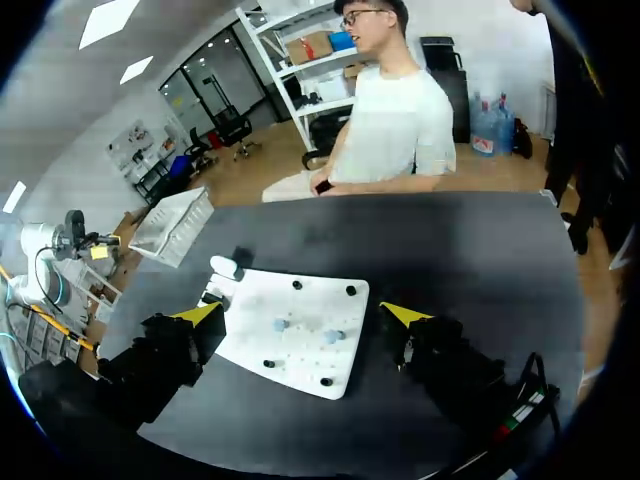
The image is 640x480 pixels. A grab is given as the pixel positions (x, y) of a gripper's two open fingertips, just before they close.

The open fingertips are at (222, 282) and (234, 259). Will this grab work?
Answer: Yes

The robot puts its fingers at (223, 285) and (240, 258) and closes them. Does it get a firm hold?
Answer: Yes

